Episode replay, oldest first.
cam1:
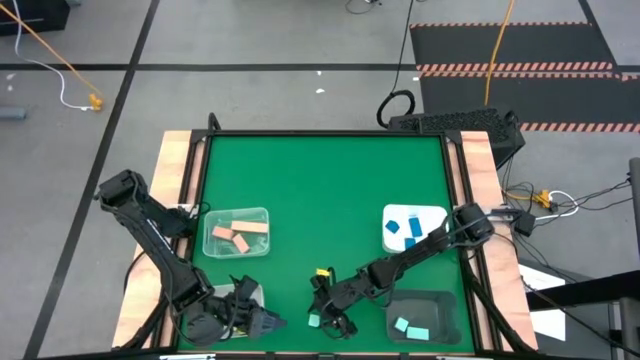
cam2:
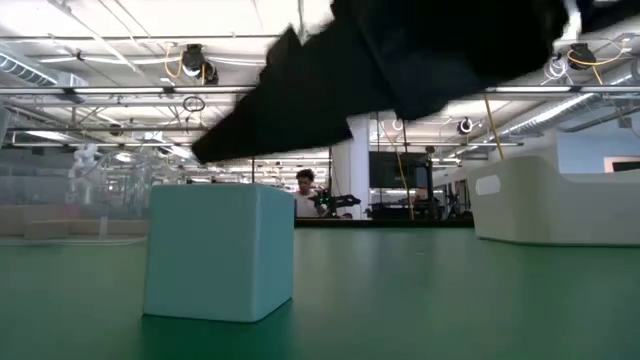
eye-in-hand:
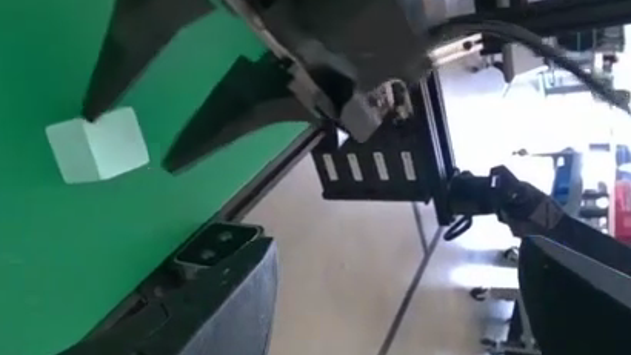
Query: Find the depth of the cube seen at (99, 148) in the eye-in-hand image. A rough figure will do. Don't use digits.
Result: Twenty-four centimetres.
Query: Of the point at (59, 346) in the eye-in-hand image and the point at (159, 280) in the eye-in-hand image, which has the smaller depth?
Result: The point at (59, 346) in the eye-in-hand image.
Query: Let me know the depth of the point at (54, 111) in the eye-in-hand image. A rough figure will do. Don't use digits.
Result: Twenty-five centimetres.
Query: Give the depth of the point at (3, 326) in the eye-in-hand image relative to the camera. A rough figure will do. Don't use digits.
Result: Twenty-three centimetres.
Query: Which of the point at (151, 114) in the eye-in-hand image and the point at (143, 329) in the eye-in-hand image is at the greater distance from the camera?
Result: The point at (151, 114) in the eye-in-hand image.
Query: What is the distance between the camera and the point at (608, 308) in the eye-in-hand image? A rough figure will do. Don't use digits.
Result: Seven centimetres.
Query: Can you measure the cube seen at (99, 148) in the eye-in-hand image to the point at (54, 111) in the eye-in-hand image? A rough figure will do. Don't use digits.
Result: Four centimetres.
